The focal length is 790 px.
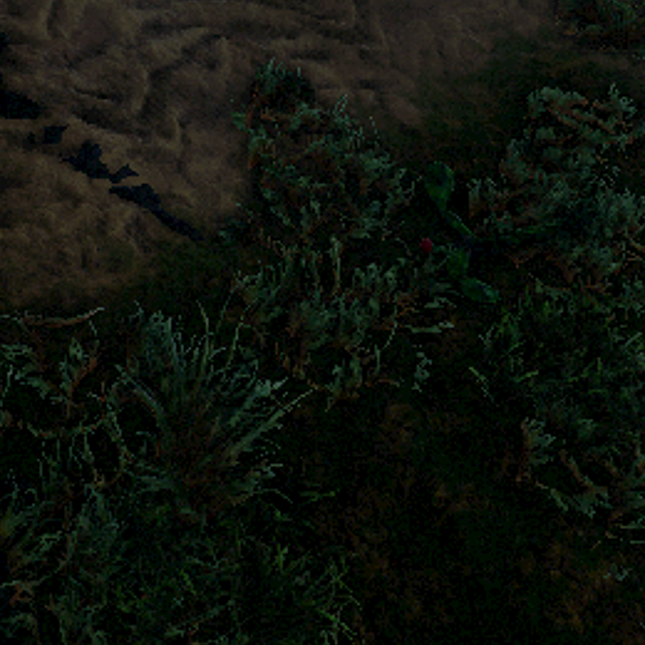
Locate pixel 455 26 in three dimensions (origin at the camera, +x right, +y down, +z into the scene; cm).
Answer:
(69, -156, 390)

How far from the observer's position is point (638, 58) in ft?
12.8

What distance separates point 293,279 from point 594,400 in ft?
3.48

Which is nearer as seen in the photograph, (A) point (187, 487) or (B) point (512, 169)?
(A) point (187, 487)

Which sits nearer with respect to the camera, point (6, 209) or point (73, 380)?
point (73, 380)

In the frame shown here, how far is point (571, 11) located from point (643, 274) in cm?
177

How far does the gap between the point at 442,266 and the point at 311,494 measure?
1.15 metres

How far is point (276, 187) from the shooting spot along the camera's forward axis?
2820 millimetres

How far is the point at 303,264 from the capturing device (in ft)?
8.24

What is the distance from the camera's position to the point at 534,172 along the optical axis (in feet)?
11.0

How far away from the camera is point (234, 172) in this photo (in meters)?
2.81

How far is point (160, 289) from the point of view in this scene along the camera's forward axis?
233 cm

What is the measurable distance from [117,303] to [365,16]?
2334 mm

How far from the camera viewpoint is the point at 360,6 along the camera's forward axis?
12.7 ft

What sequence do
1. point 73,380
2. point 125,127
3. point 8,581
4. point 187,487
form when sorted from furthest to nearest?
point 125,127, point 73,380, point 187,487, point 8,581

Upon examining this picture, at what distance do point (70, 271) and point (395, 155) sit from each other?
59.0 inches

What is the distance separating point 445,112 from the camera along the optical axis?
3.48m

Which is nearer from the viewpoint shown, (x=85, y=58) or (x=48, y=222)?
(x=48, y=222)

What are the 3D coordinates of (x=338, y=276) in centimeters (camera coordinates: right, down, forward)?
(5, -17, 256)

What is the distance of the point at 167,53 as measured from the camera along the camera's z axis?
309 centimetres

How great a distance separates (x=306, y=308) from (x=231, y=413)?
0.44 meters

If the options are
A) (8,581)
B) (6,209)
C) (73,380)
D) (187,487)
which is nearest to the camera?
(8,581)

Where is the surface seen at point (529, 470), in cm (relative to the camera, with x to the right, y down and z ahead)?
(60, 40, 242)
